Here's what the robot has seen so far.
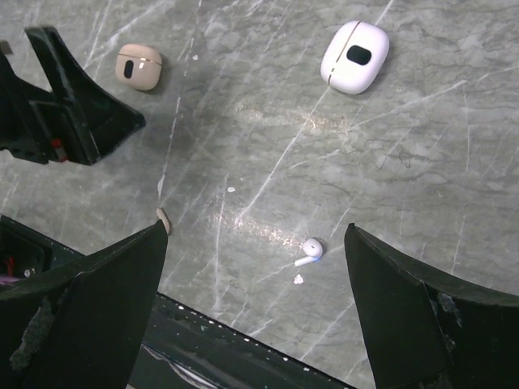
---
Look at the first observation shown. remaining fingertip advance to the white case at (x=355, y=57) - 155 millimeters
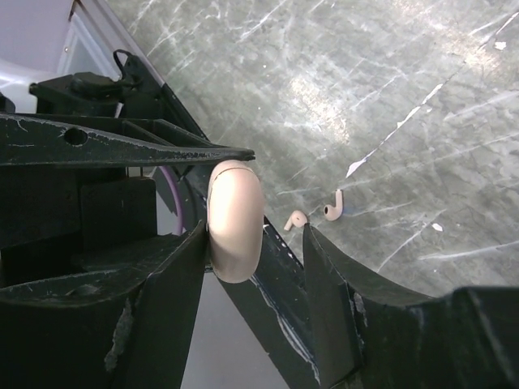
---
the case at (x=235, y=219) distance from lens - 131 millimeters
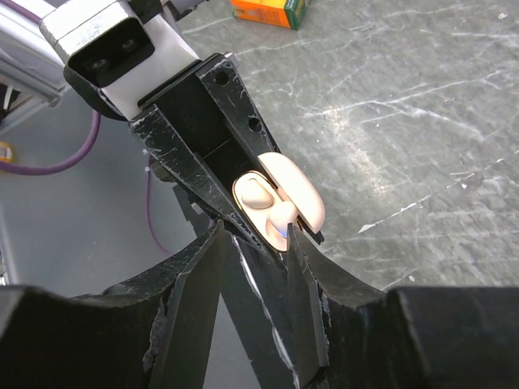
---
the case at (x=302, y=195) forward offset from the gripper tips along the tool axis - 25 millimeters
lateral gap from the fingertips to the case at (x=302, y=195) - 24 millimeters to the right
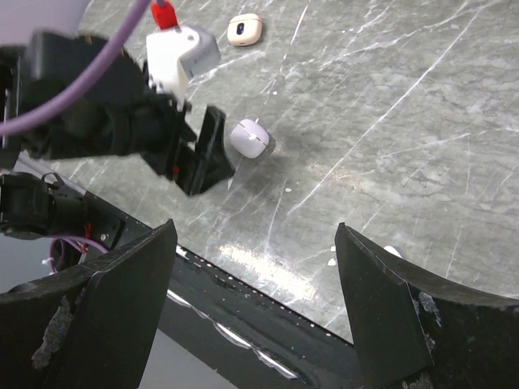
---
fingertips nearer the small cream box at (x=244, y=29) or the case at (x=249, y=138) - The case
